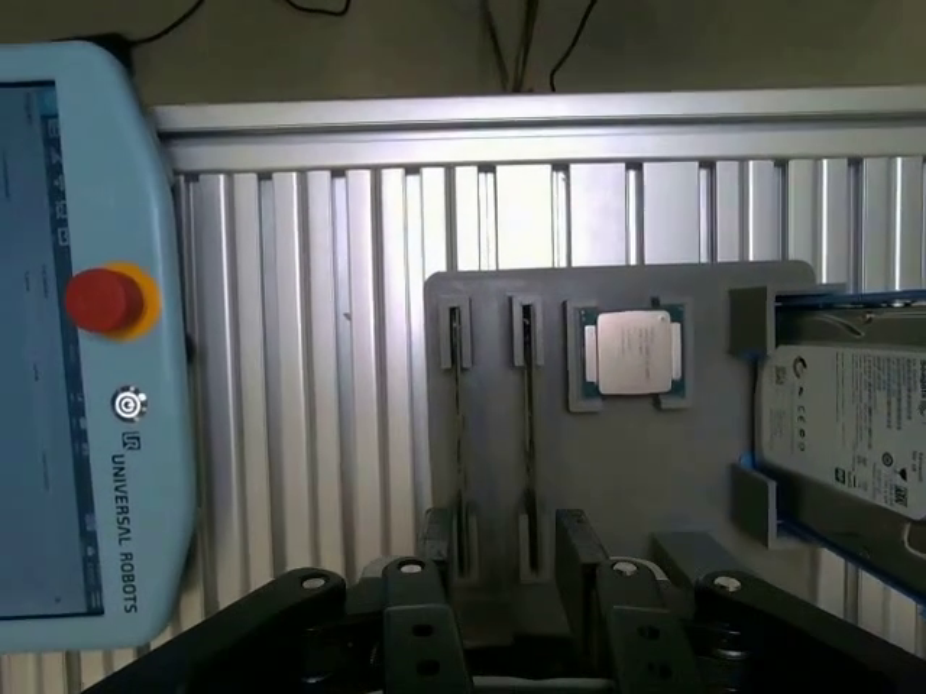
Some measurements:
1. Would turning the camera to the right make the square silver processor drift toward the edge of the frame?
No.
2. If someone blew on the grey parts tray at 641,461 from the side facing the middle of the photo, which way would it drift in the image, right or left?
Right.
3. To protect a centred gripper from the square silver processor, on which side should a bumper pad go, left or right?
Right.
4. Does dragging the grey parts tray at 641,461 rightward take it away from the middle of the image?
Yes.
